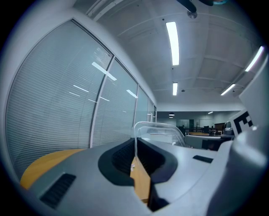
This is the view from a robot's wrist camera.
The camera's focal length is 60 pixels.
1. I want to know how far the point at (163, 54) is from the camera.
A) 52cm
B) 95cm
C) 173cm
C
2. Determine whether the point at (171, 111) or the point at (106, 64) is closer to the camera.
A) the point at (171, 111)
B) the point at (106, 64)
B
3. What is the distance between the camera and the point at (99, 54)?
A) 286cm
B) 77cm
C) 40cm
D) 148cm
B
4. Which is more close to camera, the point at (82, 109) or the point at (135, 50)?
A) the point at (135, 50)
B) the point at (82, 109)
B
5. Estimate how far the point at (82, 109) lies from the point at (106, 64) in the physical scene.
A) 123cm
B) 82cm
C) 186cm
B
